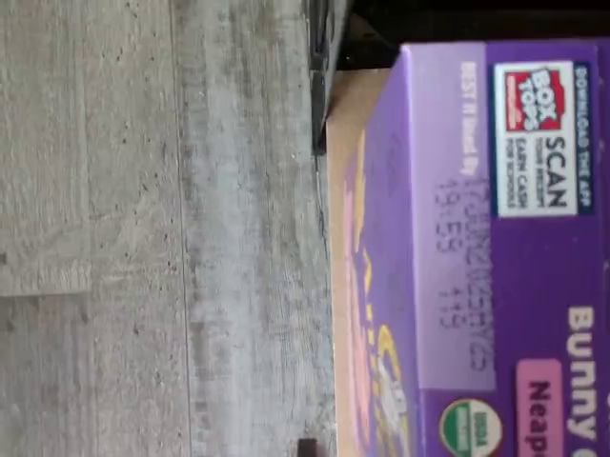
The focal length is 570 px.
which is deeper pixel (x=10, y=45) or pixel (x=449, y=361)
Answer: Pixel (x=10, y=45).
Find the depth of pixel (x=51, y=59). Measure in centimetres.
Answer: Roughly 36.3 centimeters.
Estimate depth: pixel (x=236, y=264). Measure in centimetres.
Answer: Roughly 36.5 centimeters.
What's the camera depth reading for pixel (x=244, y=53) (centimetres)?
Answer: Roughly 36.8 centimeters.
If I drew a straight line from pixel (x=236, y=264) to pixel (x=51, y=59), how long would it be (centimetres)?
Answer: Roughly 17.3 centimeters.
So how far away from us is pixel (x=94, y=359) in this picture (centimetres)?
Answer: Roughly 36.0 centimeters.
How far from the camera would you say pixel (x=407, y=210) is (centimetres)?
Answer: Roughly 9.9 centimeters.
